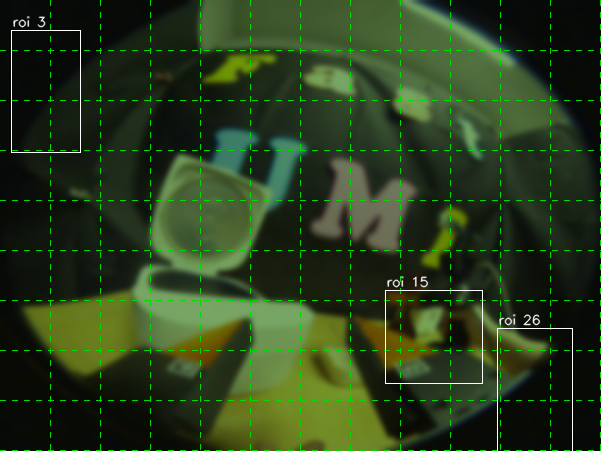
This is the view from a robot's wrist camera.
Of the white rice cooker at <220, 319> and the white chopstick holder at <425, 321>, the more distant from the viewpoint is the white chopstick holder.
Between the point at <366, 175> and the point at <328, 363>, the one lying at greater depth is the point at <366, 175>.
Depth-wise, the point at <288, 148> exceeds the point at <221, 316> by 479mm.
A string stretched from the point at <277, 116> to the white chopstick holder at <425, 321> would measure 1069mm.
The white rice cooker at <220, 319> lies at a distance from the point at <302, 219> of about 524mm.
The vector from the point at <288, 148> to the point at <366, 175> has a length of 293mm.
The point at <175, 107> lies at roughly 586mm from the camera.
